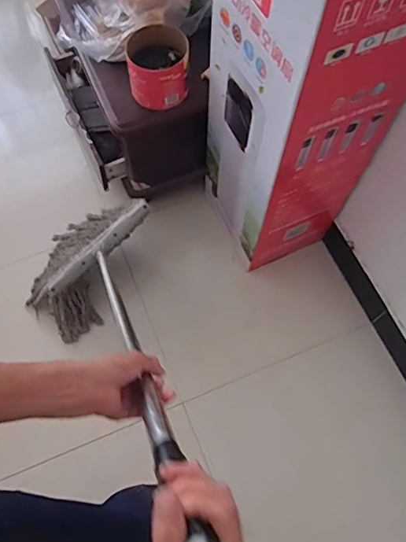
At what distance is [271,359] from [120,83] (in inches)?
35.80

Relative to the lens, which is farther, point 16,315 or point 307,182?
point 16,315

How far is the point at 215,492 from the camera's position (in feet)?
1.085

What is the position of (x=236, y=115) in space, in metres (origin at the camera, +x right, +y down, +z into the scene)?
(0.078, -0.366, 1.090)

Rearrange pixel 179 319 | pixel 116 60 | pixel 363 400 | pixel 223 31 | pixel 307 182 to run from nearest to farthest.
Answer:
pixel 223 31, pixel 307 182, pixel 116 60, pixel 363 400, pixel 179 319

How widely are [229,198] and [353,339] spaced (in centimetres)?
57.3

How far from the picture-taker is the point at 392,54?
0.779 metres

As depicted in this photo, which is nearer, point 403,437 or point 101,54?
point 101,54

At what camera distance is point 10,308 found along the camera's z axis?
159.6 cm

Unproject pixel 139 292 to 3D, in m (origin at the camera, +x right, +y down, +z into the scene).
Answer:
(-0.220, 0.074, 1.595)

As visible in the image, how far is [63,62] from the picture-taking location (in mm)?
1668

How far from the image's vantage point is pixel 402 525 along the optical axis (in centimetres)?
130.6

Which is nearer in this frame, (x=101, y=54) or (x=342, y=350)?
(x=101, y=54)

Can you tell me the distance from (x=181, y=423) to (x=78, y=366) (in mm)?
960

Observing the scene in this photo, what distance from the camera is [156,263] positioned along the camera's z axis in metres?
1.642

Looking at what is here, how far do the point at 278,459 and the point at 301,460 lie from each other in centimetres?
6.5

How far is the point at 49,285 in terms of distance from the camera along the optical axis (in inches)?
50.75

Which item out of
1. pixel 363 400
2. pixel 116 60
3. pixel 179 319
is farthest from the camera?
pixel 179 319

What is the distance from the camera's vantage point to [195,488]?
1.104 feet

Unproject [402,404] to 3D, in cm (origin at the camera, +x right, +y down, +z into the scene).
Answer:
(57.3, 38.5, 135.8)

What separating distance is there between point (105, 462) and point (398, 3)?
4.087 ft

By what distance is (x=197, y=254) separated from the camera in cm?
159.3

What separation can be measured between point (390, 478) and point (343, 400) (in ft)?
0.794
